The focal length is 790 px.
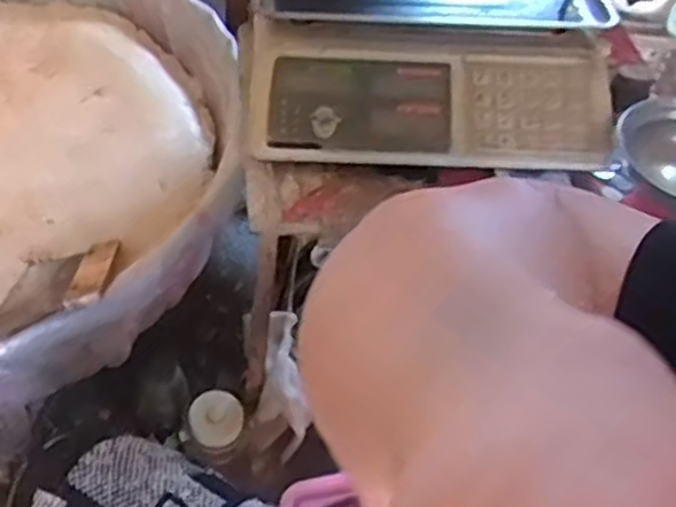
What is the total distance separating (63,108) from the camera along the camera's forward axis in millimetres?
1031

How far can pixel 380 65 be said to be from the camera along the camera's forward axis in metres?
0.717

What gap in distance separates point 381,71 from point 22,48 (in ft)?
2.062

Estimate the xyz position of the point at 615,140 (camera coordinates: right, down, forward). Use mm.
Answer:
(249, -102, 728)

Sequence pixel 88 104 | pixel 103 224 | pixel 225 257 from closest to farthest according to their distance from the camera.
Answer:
1. pixel 103 224
2. pixel 88 104
3. pixel 225 257

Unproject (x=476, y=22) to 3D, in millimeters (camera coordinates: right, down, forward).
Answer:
(124, -208, 716)

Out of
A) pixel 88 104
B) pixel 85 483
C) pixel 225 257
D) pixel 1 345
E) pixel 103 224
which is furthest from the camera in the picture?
pixel 225 257

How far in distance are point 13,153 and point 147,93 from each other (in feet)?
0.638

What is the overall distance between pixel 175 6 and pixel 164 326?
1.575 feet

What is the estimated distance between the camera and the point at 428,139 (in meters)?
0.716

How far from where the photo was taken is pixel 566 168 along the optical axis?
2.406ft

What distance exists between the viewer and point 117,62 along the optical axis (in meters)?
1.084

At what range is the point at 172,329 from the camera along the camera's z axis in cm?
122.6

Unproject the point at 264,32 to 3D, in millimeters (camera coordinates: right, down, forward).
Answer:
(-67, -201, 712)

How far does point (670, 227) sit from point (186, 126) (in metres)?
0.841

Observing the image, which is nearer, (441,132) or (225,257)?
(441,132)

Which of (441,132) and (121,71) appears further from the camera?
(121,71)

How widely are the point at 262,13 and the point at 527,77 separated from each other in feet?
0.802

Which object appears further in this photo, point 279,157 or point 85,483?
point 279,157

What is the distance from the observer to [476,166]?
71.8 cm

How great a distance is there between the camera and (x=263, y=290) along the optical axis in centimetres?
85.2

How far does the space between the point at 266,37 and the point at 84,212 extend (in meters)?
0.358

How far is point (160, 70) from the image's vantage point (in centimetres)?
108.2
